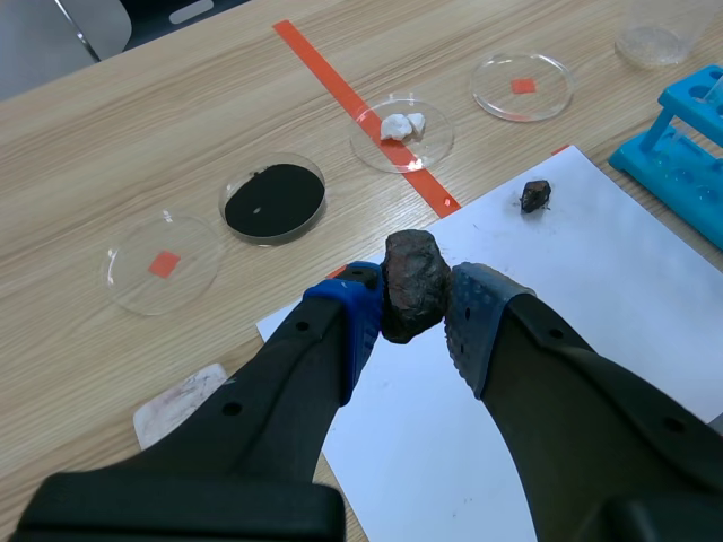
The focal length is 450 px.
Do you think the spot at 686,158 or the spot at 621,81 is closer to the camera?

The spot at 686,158.

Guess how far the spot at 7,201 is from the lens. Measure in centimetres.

39.3 cm.

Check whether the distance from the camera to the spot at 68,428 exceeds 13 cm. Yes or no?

Yes.

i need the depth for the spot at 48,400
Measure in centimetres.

30.1 cm.

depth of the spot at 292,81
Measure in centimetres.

44.3 cm.

